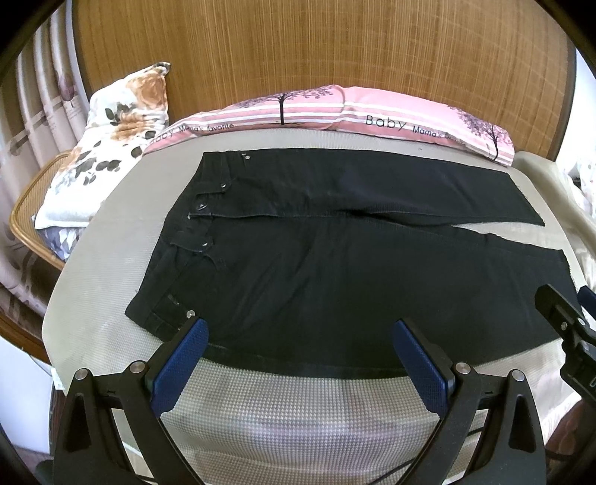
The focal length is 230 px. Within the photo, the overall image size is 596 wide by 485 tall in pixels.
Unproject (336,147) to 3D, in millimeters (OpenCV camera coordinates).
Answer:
(77, -214, 432)

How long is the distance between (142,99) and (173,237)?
23.80 inches

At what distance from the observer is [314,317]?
0.221 meters

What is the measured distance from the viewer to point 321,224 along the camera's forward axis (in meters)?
0.290

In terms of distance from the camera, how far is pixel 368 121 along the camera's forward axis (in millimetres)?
435

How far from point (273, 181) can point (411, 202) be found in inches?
8.53

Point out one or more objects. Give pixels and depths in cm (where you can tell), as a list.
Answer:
- wicker chair (30, 209)
- floral pillow (104, 149)
- grey houndstooth cover (298, 418): 16.3 cm
- pink striped pillow (354, 112): 42.6 cm
- bamboo headboard (317, 56): 46.2 cm

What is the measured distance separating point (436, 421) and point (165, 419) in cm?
26.3

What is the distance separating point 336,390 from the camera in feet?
0.584

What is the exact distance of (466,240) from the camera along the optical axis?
274mm

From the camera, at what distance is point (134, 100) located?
472mm

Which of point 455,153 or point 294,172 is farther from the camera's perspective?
point 455,153

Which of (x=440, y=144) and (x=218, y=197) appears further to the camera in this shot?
(x=440, y=144)

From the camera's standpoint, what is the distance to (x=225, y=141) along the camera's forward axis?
473 mm

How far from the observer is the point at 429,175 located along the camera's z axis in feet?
1.217

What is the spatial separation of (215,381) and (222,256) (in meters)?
0.143

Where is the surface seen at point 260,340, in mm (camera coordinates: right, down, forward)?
(-36, 85, 206)

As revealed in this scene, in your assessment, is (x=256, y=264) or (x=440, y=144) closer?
(x=256, y=264)
